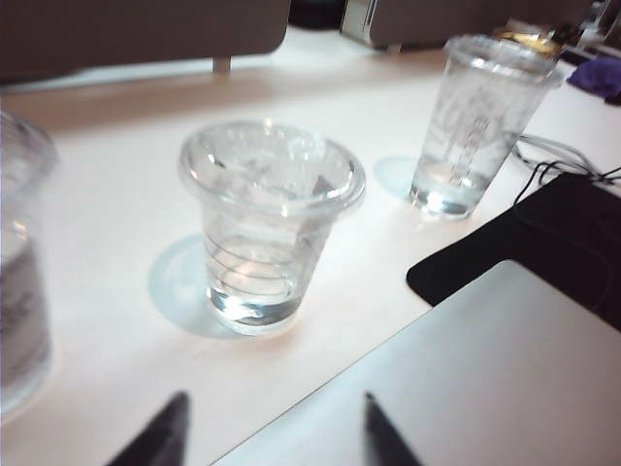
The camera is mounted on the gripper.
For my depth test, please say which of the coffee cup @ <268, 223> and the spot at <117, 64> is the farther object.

The spot at <117, 64>.

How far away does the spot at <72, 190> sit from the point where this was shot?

34.7 centimeters.

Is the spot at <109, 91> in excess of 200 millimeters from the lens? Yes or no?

Yes.

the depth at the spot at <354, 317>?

29.9 centimeters.

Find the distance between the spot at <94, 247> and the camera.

30.3 centimeters.

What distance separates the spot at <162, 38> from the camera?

50.3 centimeters.

